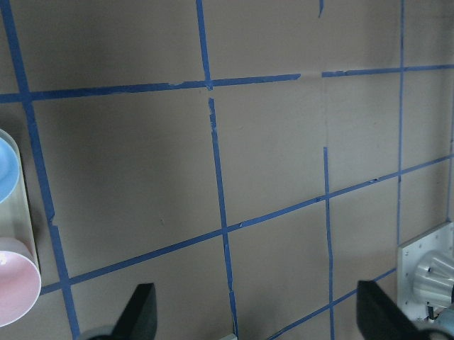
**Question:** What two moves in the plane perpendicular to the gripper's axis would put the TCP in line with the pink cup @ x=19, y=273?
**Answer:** left 0.255 m, down 0.084 m

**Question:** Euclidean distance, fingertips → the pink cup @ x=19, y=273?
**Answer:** approx. 0.339 m

